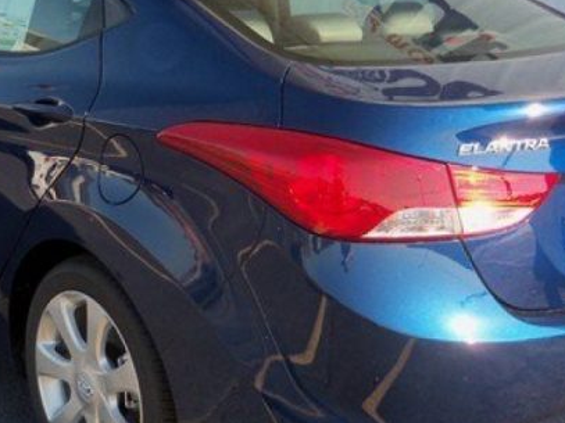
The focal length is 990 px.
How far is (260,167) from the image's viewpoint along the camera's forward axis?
83.0 inches

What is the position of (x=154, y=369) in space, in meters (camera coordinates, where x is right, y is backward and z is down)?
(-0.31, -2.38, 0.38)

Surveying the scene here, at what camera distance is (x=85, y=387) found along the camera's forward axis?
8.69ft

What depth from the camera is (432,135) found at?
2.03m

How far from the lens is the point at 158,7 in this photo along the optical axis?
8.22 ft

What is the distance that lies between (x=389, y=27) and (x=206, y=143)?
2.42 feet

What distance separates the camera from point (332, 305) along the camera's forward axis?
203cm

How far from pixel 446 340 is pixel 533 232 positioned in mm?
312

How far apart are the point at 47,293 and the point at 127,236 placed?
1.53 ft

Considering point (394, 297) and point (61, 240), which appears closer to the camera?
point (394, 297)

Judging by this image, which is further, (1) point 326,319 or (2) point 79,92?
(2) point 79,92

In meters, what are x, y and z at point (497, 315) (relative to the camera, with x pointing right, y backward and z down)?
(0.45, -2.09, 0.22)

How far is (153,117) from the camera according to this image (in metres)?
2.35

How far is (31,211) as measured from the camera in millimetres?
2697

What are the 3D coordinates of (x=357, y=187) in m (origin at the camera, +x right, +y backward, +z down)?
(0.15, -2.01, -0.05)

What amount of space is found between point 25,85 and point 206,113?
0.76m

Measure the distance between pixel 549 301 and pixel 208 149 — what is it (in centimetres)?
81

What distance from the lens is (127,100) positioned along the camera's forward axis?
2.44 metres

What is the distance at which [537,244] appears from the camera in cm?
214

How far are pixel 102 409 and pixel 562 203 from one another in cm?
129
